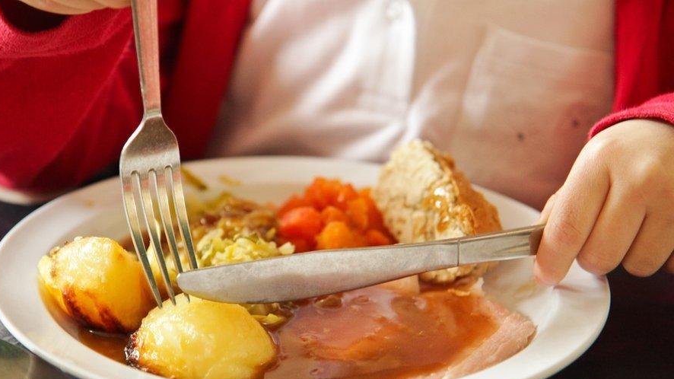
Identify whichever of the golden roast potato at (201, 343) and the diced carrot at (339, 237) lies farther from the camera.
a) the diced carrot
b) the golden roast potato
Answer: a) the diced carrot
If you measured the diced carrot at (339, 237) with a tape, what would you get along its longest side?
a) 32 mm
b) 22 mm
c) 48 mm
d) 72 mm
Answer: b) 22 mm
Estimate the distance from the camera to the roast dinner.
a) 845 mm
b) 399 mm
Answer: b) 399 mm
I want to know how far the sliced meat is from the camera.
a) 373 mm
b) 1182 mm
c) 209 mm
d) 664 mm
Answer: a) 373 mm
